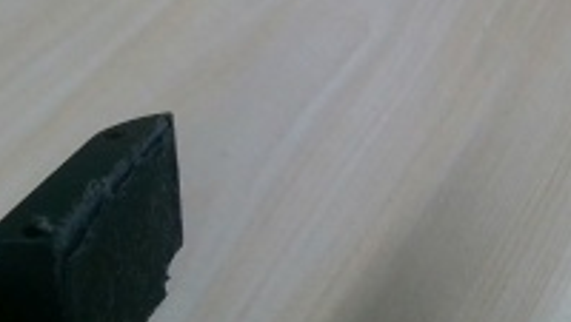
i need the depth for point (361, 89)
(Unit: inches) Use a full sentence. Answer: Seen from the camera, point (361, 89) lies at a depth of 7.3in.
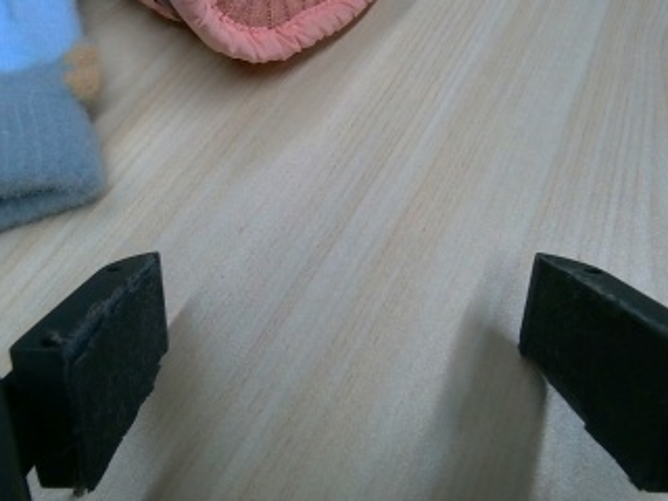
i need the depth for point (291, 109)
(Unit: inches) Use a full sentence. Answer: Seen from the camera, point (291, 109) lies at a depth of 5.3in.
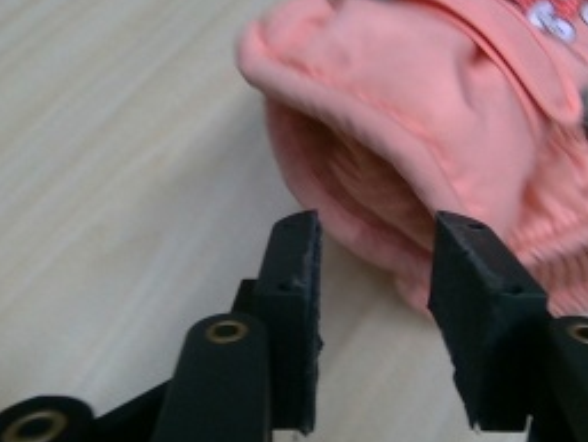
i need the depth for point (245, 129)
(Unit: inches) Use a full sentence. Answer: Seen from the camera, point (245, 129) lies at a depth of 8.7in.
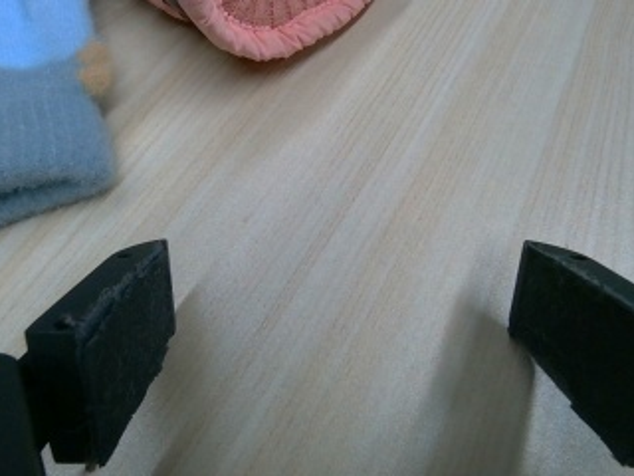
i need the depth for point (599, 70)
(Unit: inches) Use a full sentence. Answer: Seen from the camera, point (599, 70) lies at a depth of 5.8in.
